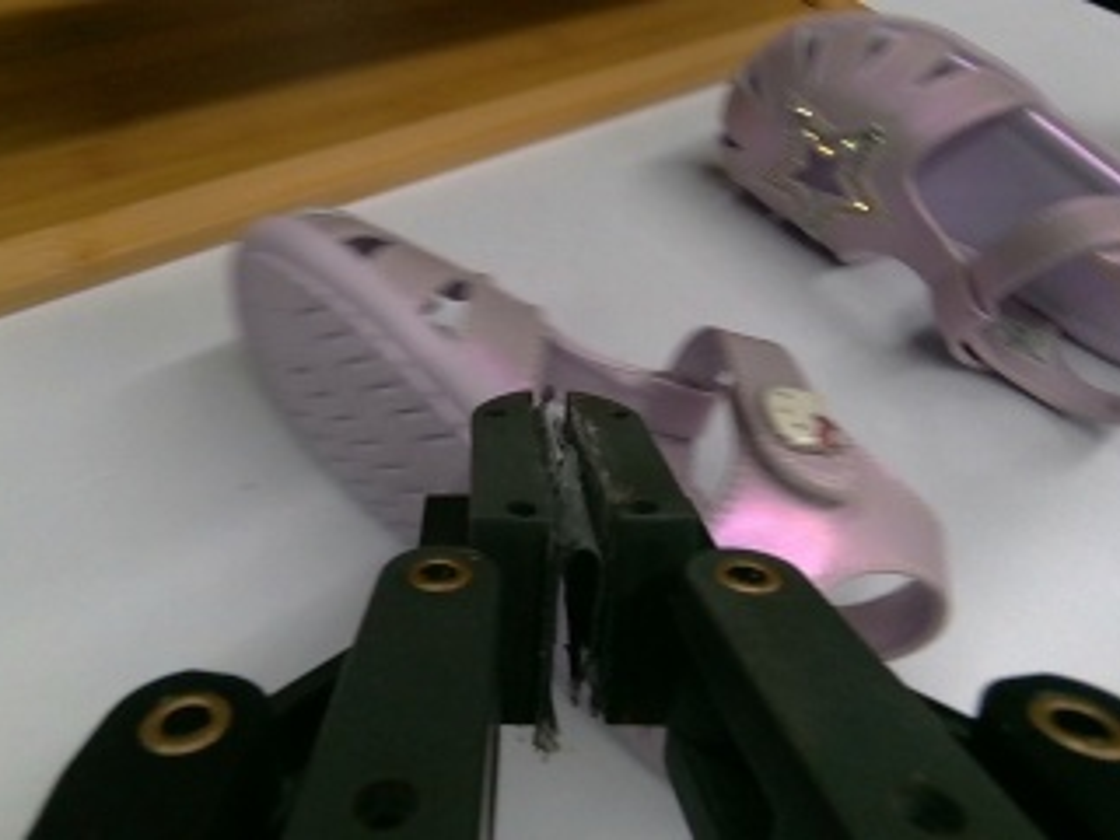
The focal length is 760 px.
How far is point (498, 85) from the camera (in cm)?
31.0
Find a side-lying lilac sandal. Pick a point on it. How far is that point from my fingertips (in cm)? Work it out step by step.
Where the fingertips would meet: pixel (551, 470), depth ~ 11.4 cm
Side-lying lilac sandal: pixel (897, 145), depth ~ 22.8 cm
Ahead = object depth - fingertip depth = 22.8 - 11.4 = 11.4 cm
Right of the fingertips ~ 11.4 cm
Down from the fingertips ~ -9.1 cm
Straight-line distance = sqrt(ahead**2 + right**2 + down**2) = sqrt(11.4**2 + 11.4**2 + (-9.1)**2) = 18.5 cm
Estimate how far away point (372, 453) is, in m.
0.18
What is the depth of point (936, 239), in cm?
22.7
